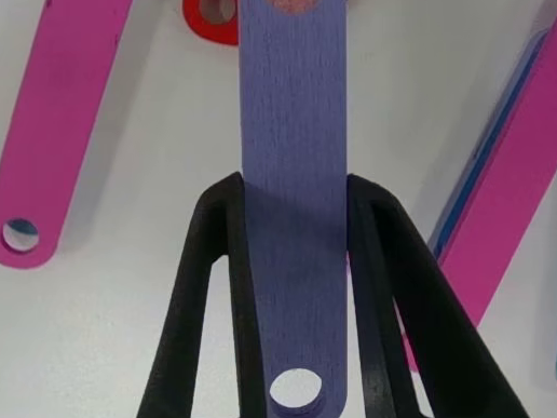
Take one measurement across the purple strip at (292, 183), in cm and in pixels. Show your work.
True size: about 1.8 cm
Edges: (244, 184), (345, 183)
Apparent size = sqrt((345 - 244)^2 + (184 - 183)^2) = 101 px
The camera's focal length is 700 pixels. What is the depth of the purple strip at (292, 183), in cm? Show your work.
Depth = focal length * true size / apparent size = 700 * 1.8 / 101 = 12.5 cm
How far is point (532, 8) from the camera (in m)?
0.197
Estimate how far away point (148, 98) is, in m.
0.188
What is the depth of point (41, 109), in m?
0.174
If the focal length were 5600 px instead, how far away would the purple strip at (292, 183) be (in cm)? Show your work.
Depth = focal length * true size / apparent size = 5600 * 1.8 / 101 = 99.8 cm
